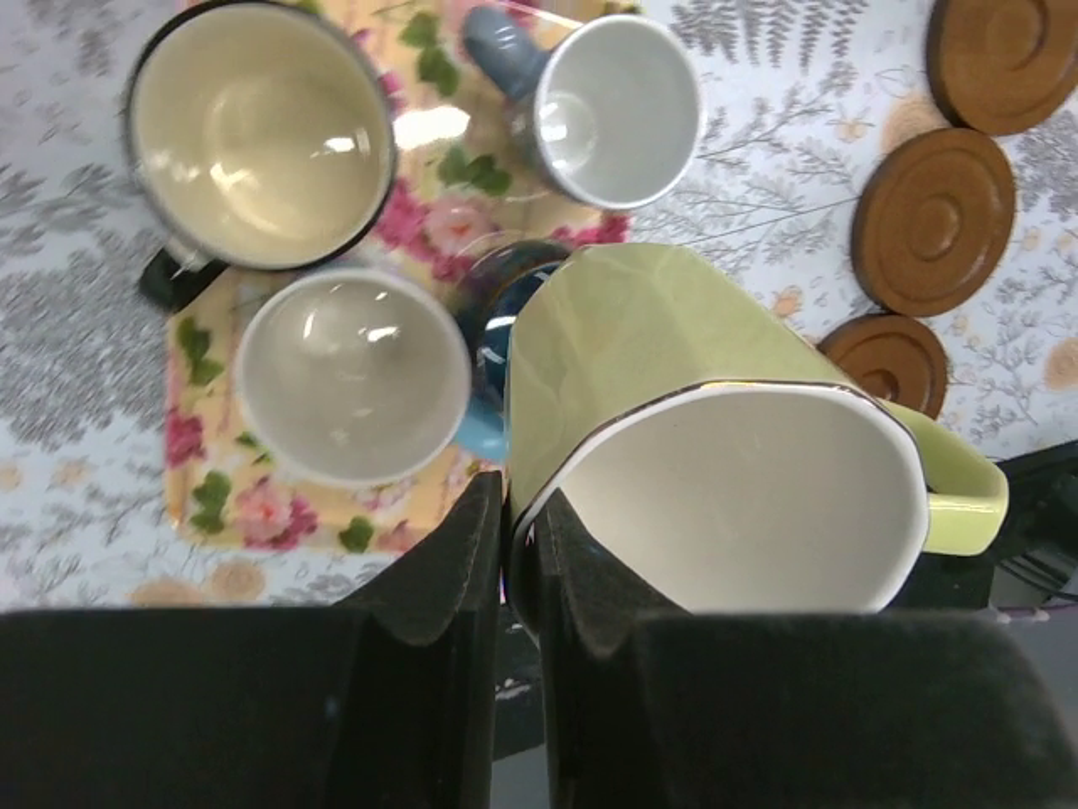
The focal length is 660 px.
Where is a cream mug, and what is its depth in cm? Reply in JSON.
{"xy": [260, 144], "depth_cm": 29.7}
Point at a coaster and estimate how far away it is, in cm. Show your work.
Pixel: (933, 218)
Edges: (890, 309), (977, 134)
Apparent span = √((977 - 890)² + (309 - 134)²) = 195 px
Physical span ≈ 10.8 cm
Depth = focal length · physical span / apparent span = 660 · 10.8 / 195 = 36.6 cm
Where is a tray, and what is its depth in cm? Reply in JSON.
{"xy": [465, 198], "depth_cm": 32.7}
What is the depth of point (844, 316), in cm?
40.9
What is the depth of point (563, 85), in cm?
30.9
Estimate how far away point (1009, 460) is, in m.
0.48
